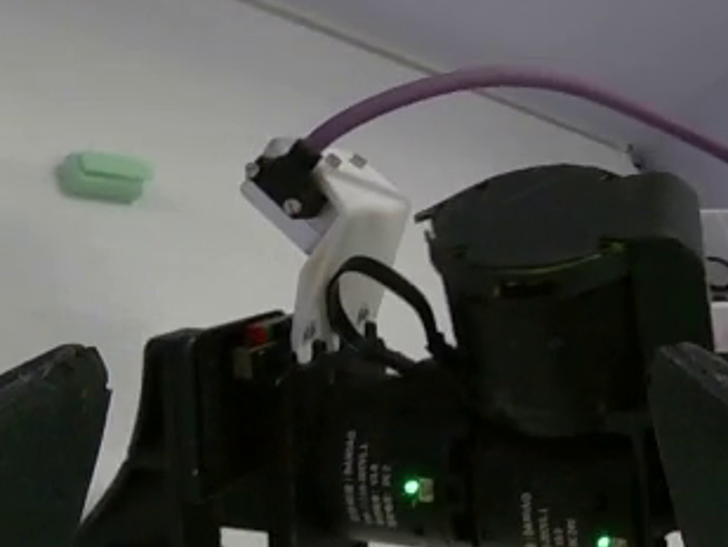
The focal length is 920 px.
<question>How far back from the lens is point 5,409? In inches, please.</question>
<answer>roughly 4.7 inches</answer>
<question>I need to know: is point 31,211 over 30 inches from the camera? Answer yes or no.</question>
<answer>no</answer>
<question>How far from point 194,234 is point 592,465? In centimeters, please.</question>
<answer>roughly 32.2 centimeters</answer>
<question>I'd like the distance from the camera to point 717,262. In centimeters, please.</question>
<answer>roughly 69.7 centimeters</answer>
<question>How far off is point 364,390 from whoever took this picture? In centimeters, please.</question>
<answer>roughly 29.5 centimeters</answer>
